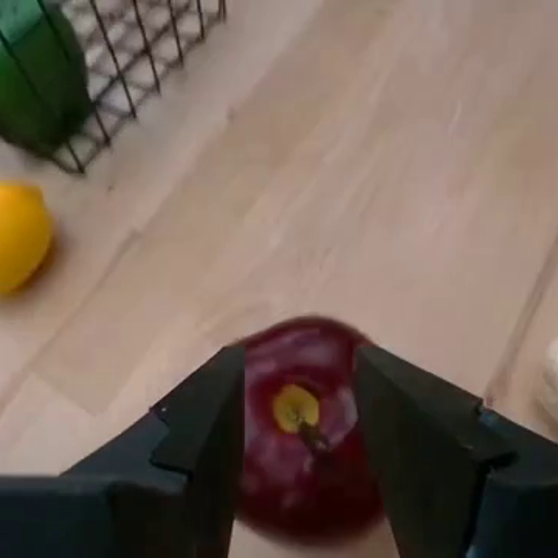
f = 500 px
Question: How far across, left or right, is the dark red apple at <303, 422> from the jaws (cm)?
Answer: 0.5 cm to the right.

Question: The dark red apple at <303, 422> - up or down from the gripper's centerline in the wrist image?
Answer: Down.

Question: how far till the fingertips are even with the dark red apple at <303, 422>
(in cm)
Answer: 2.1 cm.

